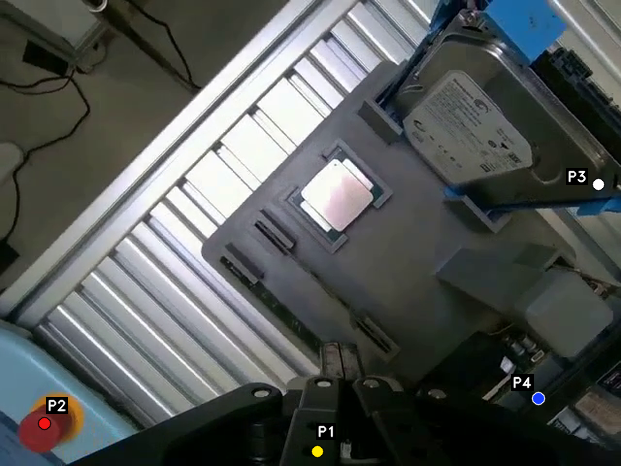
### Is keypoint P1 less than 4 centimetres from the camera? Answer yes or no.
No.

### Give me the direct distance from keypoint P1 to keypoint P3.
15.9 centimetres.

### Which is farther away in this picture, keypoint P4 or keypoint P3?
Keypoint P4.

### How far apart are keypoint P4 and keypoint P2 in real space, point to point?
36.3 centimetres.

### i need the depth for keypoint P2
25.4 centimetres.

